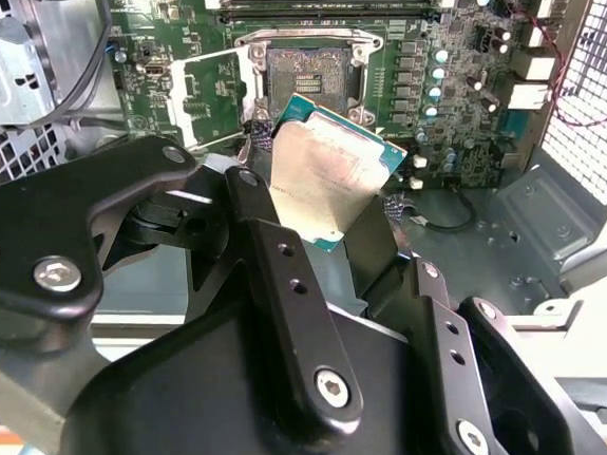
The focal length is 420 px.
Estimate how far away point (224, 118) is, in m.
0.323
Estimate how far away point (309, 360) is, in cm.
6.5
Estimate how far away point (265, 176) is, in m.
0.143
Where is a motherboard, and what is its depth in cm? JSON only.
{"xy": [425, 51], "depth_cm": 29.0}
